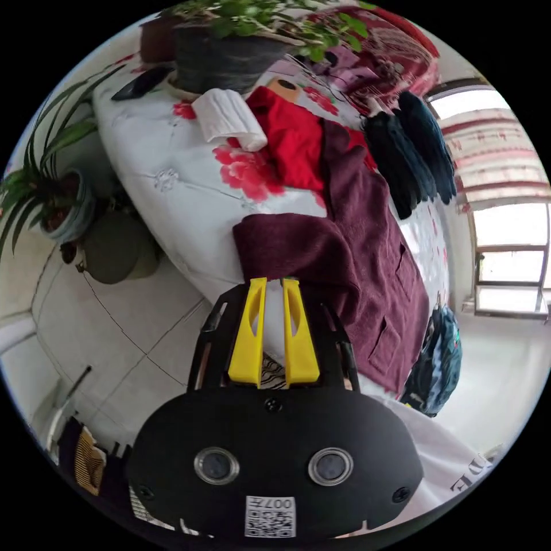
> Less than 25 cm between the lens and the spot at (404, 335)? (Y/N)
N
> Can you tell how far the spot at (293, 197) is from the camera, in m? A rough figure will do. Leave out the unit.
0.29
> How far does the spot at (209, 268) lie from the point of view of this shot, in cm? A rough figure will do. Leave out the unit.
24
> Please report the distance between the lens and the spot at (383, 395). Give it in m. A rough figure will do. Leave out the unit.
0.50
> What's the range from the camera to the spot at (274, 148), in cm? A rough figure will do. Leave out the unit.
24
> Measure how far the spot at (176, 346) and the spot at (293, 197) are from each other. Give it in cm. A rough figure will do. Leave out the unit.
132
